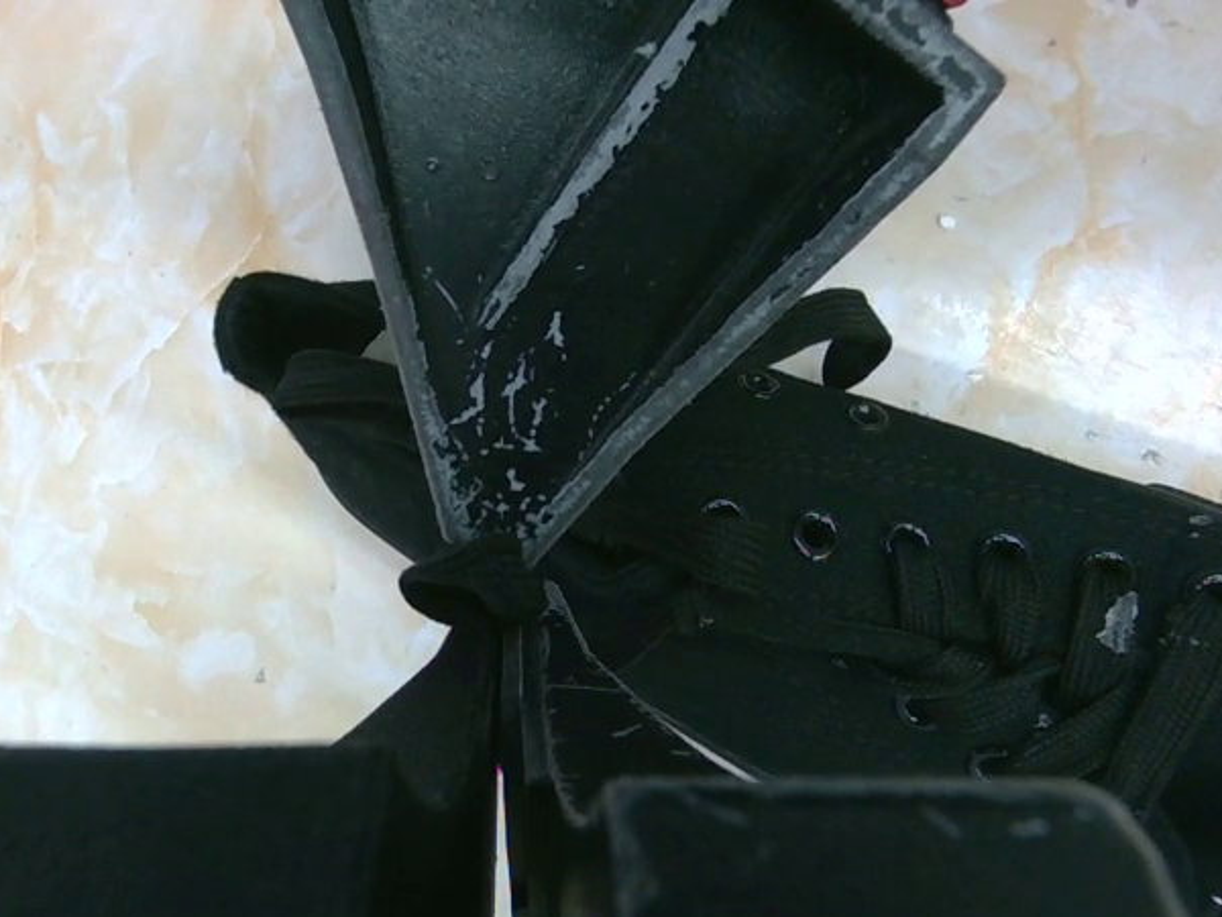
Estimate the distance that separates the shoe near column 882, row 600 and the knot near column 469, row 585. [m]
roughly 0.077 meters
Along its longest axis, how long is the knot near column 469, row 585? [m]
roughly 0.019 meters
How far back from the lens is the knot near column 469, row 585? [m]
roughly 0.119 meters
